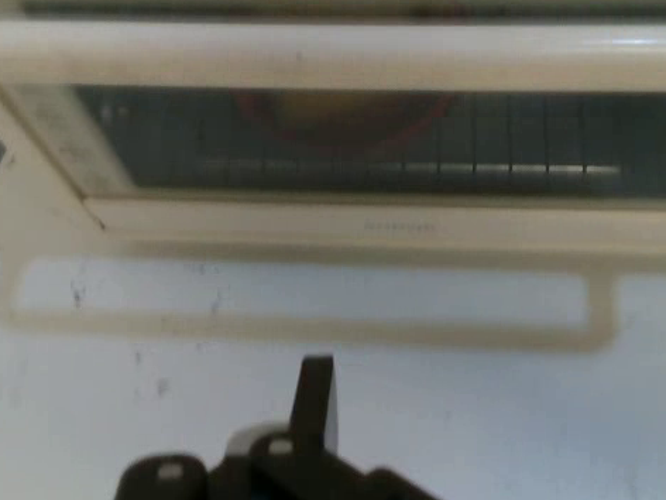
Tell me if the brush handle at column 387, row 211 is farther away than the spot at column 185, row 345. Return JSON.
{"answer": null}

